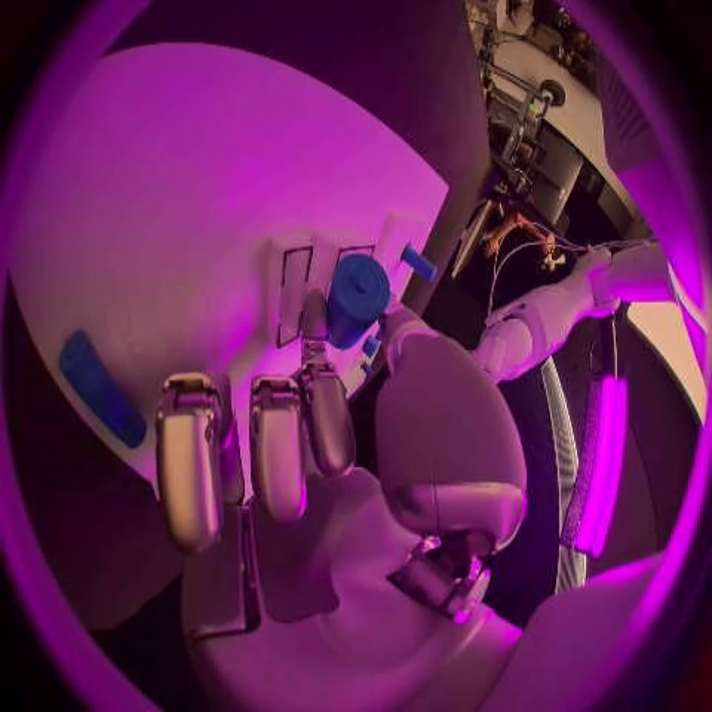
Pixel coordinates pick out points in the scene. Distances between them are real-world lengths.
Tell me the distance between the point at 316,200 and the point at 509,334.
35.6 cm
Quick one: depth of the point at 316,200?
9.8 cm
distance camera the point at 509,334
28.5 cm
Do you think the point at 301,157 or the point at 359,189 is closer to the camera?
the point at 301,157
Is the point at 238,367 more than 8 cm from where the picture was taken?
yes
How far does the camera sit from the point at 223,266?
7.7 cm
